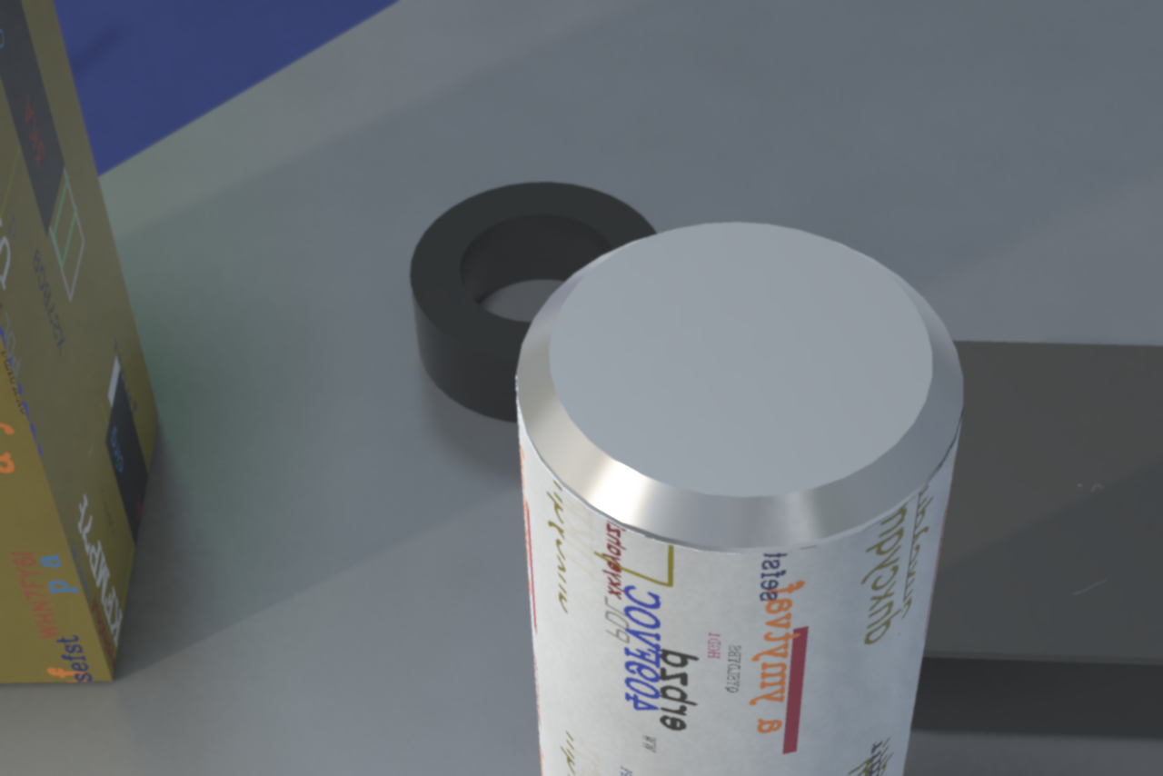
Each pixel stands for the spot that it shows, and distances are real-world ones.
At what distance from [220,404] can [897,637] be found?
205mm

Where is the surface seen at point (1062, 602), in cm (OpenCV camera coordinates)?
(8.3, 3.7, 35.5)

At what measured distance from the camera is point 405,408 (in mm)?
421

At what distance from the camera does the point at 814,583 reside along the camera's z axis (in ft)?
0.767

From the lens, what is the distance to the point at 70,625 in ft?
1.190

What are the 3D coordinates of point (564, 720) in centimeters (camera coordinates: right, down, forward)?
(-0.2, 4.4, 27.3)

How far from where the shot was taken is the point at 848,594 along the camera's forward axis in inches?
9.37

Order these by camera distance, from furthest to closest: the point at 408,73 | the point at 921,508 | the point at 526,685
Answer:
the point at 408,73
the point at 526,685
the point at 921,508

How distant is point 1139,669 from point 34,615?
0.190 meters

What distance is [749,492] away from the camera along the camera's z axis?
228mm

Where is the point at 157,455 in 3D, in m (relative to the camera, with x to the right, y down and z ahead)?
(-0.085, 0.014, 0.413)

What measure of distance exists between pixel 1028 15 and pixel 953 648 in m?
0.212

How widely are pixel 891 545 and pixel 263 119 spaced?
284mm

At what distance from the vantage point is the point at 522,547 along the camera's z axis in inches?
15.55

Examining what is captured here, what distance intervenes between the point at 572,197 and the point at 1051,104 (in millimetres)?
124

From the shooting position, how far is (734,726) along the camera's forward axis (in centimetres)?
25.3

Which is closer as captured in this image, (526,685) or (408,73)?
(526,685)

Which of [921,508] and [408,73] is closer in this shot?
[921,508]

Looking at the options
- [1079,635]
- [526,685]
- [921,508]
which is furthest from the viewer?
[526,685]

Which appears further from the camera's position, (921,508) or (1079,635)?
(1079,635)

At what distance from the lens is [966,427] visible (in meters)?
0.383

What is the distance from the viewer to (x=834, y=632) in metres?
0.243

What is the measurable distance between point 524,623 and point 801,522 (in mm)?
161
